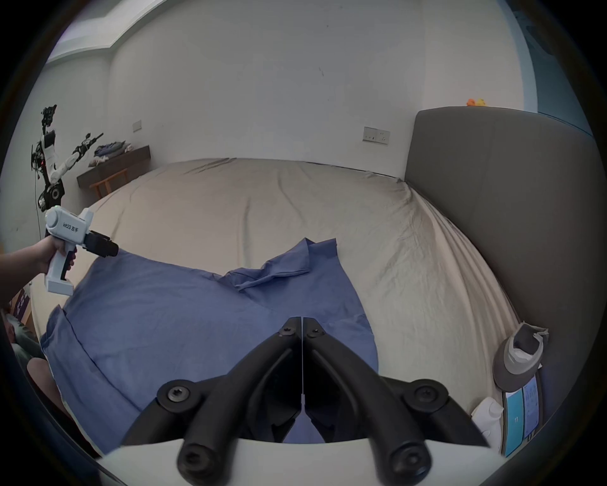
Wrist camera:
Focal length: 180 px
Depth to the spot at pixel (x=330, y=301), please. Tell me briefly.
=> Roughly 27 cm from the viewpoint.
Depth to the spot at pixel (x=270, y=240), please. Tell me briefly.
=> Roughly 40 cm from the viewpoint.
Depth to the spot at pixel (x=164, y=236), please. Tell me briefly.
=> Roughly 39 cm from the viewpoint.
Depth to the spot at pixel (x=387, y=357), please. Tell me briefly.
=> Roughly 20 cm from the viewpoint.
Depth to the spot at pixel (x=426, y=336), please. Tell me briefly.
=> Roughly 22 cm from the viewpoint.
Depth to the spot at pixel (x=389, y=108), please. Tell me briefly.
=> Roughly 84 cm from the viewpoint.
